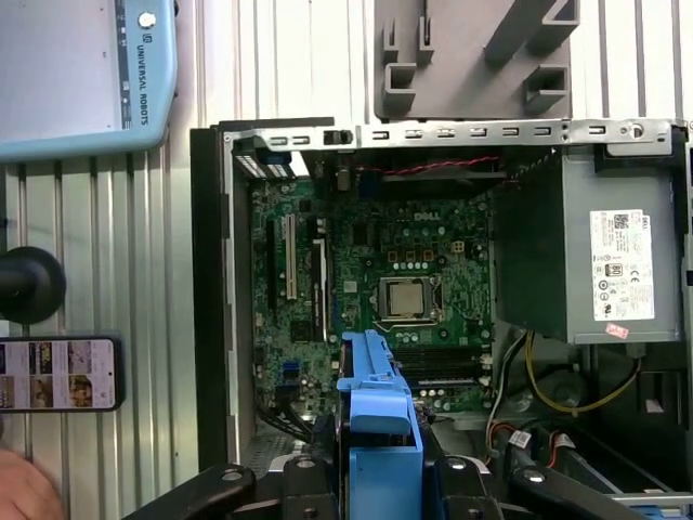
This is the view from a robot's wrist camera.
The distance between the camera and the phone at (60, 375) comes out to 17.6 inches.
The distance from the camera to pixel (507, 91) is 17.8 inches.
Along the optical axis, the motherboard at (401, 271) is offset behind the blue carrier at (379, 433) by 12.3 inches.
